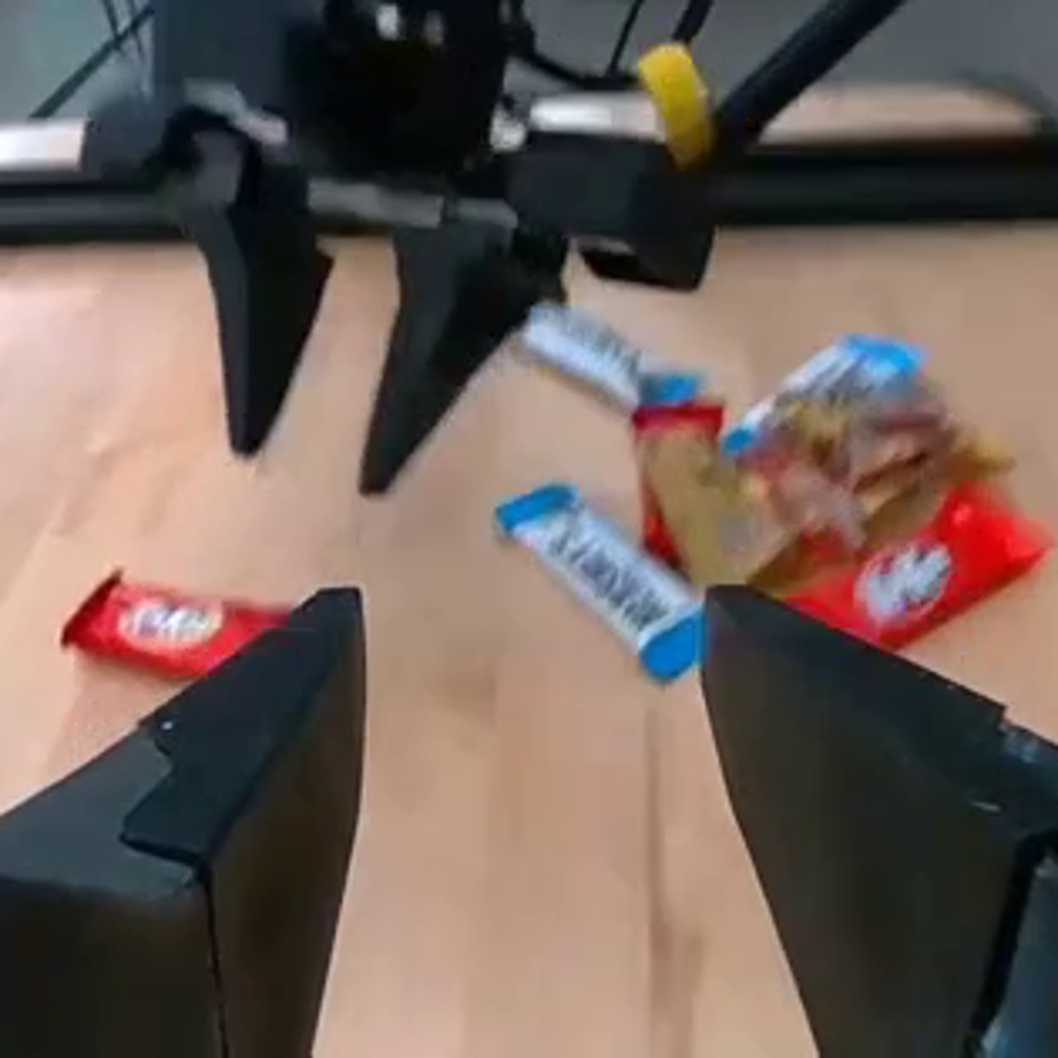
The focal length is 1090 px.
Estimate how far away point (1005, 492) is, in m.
0.397
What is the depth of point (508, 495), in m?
0.423
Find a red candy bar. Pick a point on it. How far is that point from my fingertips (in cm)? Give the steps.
Where the fingertips would meet: pixel (531, 654), depth ~ 11.0 cm
Red candy bar: pixel (965, 555), depth ~ 36.1 cm
Forward = object depth - fingertip depth = 36.1 - 11.0 = 25.1 cm
Right of the fingertips ~ 16.8 cm
Down from the fingertips ~ 1.2 cm
Total distance = sqrt(forward**2 + right**2 + down**2) = sqrt(25.1**2 + 16.8**2 + 1.2**2) = 30.2 cm
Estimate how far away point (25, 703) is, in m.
0.367
